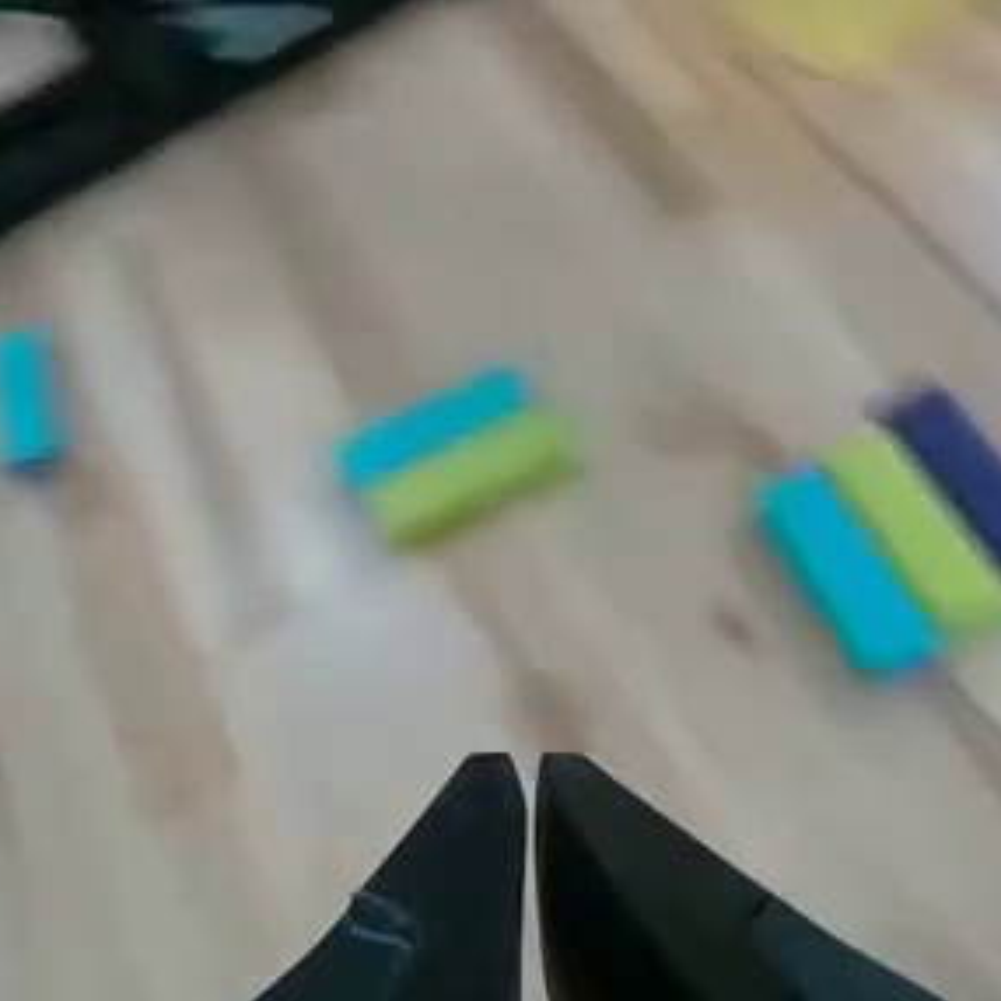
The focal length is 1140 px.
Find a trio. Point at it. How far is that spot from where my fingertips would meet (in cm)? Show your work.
Where the fingertips would meet: at (550, 815), depth ≈ 10.9 cm
Trio: at (908, 540), depth ≈ 35.6 cm
Forward = object depth − fingertip depth = 35.6 − 10.9 = 24.7 cm
Right of the fingertips ≈ 13.6 cm
Down from the fingertips ≈ -4.4 cm
Total distance = √(forward² + right² + down²) = √(24.7² + 13.6² + (-4.4)²) = 28.5 cm
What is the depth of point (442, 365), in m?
0.454
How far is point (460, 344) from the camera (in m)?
0.456
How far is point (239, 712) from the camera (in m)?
0.409
